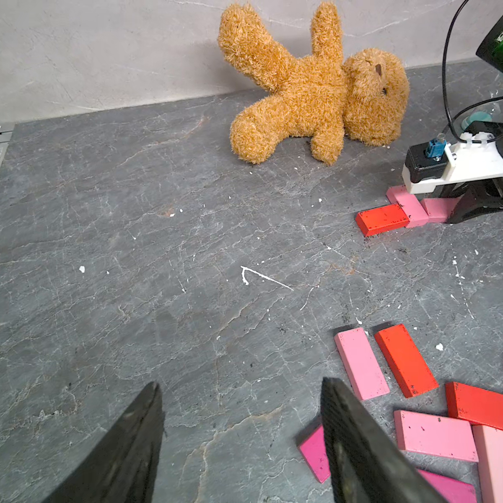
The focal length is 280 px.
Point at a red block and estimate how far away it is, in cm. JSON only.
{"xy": [479, 405], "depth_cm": 24.9}
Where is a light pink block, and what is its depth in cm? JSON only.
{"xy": [434, 435], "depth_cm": 23.8}
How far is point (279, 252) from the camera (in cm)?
35.6
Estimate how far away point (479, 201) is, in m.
0.309
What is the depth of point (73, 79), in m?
0.512
